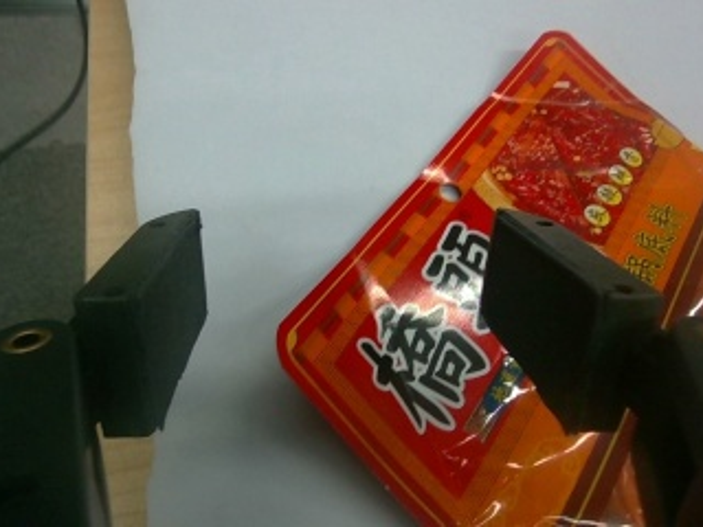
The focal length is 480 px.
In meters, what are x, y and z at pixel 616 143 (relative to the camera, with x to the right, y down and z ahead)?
(0.099, -0.045, 0.187)

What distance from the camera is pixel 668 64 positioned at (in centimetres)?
22.8

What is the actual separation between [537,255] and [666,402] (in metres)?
0.032

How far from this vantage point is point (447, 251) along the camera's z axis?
0.154 m

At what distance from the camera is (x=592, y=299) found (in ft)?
0.258

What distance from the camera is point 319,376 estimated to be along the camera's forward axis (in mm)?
129

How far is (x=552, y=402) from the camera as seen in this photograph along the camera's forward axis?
0.296 feet

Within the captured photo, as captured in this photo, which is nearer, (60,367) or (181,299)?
(60,367)

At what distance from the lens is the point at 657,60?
0.748 ft

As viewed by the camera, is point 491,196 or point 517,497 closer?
point 517,497

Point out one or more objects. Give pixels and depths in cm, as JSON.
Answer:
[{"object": "red printed header", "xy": [422, 363], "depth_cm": 13.5}]

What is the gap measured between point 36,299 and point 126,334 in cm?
78.2

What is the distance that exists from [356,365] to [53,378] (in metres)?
0.085

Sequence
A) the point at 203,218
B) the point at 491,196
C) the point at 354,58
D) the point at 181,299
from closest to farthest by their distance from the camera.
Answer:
the point at 181,299 < the point at 203,218 < the point at 491,196 < the point at 354,58

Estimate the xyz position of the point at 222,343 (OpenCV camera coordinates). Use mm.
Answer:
(-36, 22, 130)

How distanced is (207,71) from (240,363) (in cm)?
10.9

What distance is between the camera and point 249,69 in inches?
6.92

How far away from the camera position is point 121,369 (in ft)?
0.223
